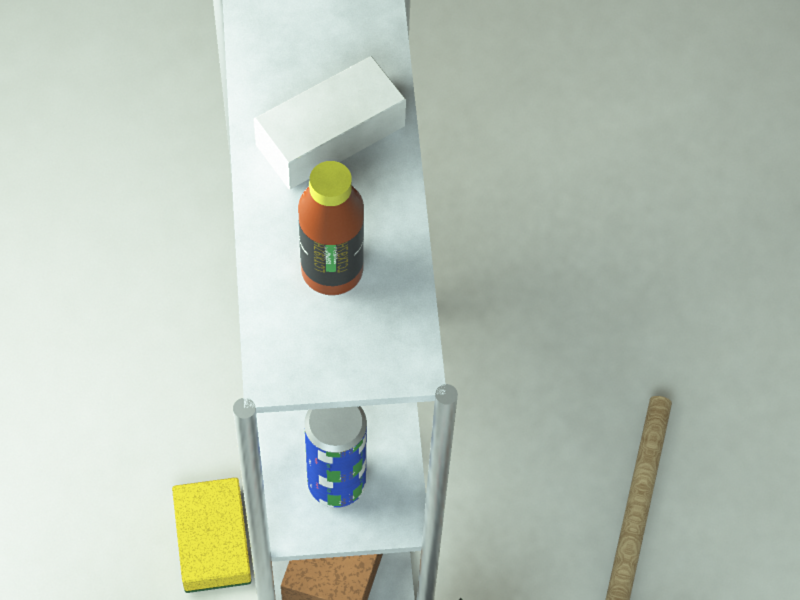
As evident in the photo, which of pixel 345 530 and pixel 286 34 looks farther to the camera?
pixel 345 530

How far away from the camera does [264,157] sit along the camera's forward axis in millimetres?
1542

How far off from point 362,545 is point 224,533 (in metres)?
0.351

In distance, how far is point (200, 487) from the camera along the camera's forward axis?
2.069m

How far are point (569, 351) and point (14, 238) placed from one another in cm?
65.3

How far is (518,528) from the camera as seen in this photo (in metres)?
2.093

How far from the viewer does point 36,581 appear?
80.84 inches

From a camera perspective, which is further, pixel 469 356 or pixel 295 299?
pixel 469 356

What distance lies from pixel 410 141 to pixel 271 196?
12.1cm

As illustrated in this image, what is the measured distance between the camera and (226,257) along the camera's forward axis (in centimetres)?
224.1

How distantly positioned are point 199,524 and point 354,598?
19.1cm

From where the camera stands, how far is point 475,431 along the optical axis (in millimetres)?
2145

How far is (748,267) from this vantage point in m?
2.250

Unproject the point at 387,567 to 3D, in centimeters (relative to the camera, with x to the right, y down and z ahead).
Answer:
(-1.3, 28.4, 205.8)

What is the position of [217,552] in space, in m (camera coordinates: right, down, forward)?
(-0.191, 0.265, 2.035)

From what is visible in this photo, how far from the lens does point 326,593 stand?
1985mm

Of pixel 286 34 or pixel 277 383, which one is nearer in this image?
pixel 277 383

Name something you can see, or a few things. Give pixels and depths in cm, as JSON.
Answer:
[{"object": "bottle", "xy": [331, 230], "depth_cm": 140.1}, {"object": "can", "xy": [336, 454], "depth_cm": 163.5}]
